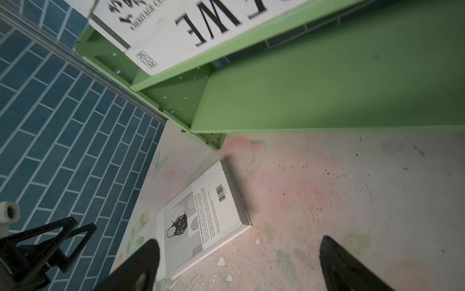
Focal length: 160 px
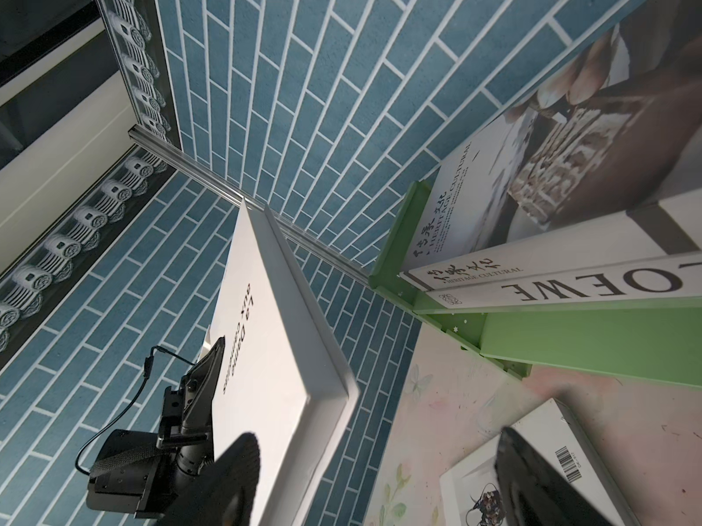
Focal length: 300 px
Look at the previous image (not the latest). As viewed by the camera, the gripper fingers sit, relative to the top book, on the right.
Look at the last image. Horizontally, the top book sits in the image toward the right.
